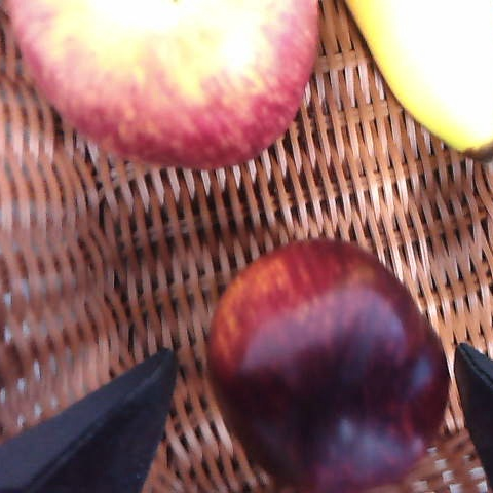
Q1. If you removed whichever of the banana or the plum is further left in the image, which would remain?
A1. The banana

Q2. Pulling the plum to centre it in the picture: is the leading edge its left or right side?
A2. Left

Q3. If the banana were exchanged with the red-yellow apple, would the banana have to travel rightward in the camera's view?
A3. No

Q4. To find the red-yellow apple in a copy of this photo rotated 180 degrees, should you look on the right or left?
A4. Right

